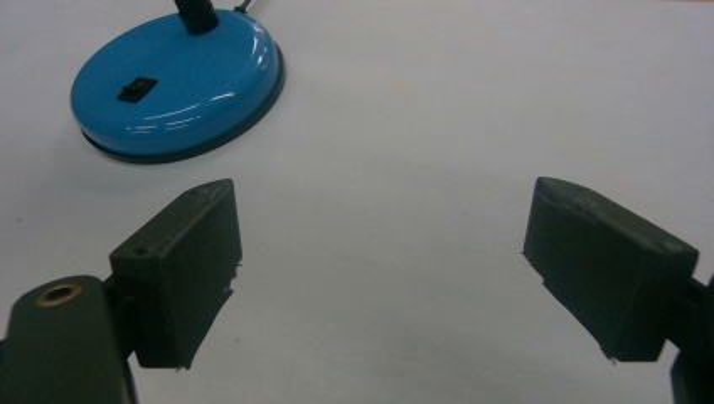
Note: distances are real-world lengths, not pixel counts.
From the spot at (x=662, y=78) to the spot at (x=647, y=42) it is 38 mm.
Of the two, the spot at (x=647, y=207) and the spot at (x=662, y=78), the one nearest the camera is the spot at (x=647, y=207).
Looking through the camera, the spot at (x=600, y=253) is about 74 mm away.
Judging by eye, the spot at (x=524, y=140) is 207 mm from the camera.
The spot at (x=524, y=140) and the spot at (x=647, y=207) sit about 67 mm from each other.
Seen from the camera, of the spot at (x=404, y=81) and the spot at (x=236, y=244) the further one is the spot at (x=404, y=81).
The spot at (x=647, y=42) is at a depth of 247 mm.
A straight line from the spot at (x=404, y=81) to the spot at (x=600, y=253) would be 195 mm long.
